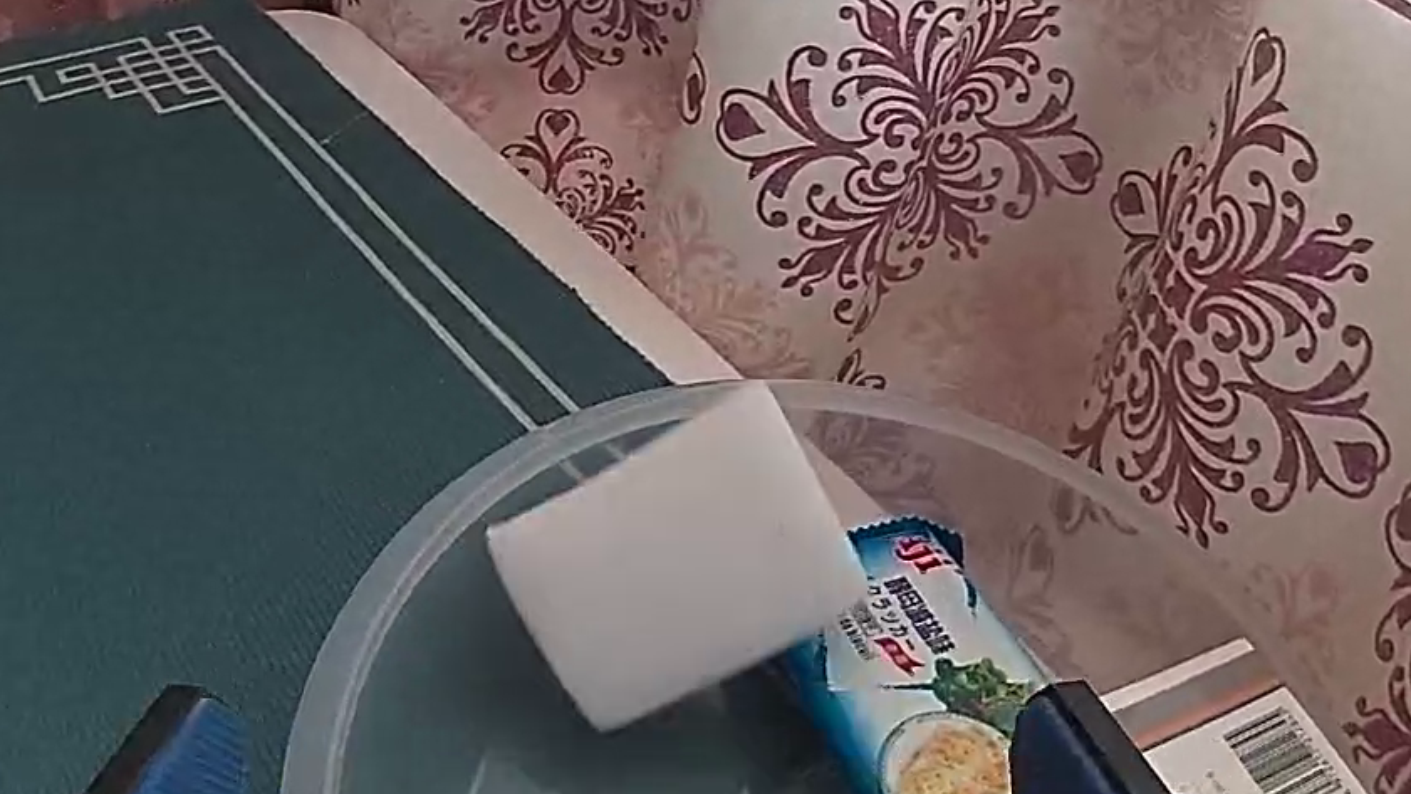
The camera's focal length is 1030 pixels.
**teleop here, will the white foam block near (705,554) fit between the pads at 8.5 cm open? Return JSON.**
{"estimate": true}

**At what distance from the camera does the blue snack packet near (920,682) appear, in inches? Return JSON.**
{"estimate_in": 7.1}

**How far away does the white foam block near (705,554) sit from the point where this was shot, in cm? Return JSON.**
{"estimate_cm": 17.5}

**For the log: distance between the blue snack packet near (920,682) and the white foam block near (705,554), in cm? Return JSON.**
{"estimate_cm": 4.9}

